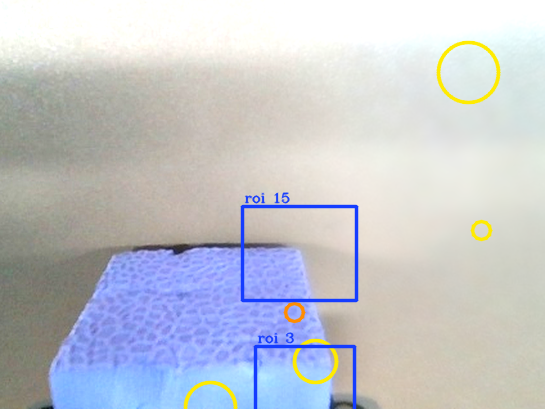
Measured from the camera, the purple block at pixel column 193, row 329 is 4.4 in away.
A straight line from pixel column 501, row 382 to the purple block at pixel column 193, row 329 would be 4.9 in long.
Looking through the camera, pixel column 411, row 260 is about 6.5 in away.
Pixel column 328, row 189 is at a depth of 6.2 in.
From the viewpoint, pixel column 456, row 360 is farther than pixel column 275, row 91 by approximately 1.2 in.
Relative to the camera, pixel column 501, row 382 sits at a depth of 7.1 in.
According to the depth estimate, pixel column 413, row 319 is 6.8 in from the camera.
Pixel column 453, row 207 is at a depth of 6.3 in.
